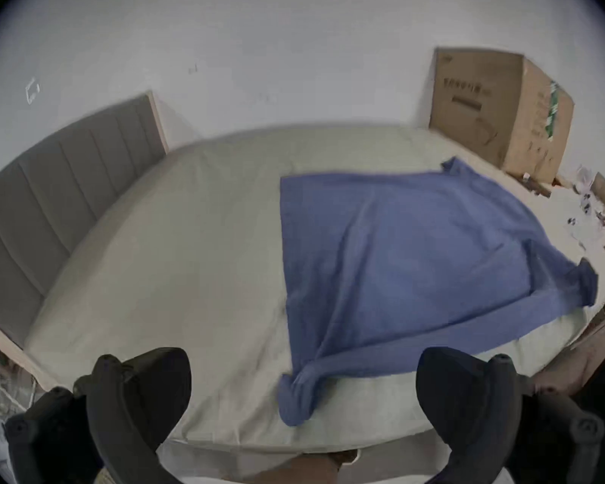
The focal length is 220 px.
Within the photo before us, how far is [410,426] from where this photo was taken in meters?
0.133

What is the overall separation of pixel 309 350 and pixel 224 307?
0.123 meters

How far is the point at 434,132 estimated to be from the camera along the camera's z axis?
3.016ft

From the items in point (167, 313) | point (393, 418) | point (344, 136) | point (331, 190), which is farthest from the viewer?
point (344, 136)

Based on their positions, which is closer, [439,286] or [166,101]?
[439,286]

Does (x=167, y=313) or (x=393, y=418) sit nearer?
(x=393, y=418)

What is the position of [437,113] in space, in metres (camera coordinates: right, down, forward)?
(0.748, -0.732, 0.917)

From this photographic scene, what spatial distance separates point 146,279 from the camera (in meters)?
0.301

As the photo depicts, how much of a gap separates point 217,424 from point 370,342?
183 millimetres

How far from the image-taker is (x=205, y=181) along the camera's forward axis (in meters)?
0.553

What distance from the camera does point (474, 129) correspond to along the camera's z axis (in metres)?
0.675

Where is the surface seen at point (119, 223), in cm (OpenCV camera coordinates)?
(-51.3, -5.9, 46.2)

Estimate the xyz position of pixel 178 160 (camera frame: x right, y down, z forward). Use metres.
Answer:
(-0.540, -0.363, 0.802)

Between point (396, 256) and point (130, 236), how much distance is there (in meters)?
0.554

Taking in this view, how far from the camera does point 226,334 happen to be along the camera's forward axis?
0.229 m

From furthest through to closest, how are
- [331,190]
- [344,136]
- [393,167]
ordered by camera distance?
[344,136], [393,167], [331,190]

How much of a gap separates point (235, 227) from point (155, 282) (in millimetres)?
172

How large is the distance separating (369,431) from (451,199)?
455mm

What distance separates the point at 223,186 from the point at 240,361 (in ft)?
1.425

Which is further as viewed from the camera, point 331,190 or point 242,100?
point 242,100

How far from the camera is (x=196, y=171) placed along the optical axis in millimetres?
632

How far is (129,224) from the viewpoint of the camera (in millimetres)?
446

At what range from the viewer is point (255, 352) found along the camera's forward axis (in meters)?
0.211
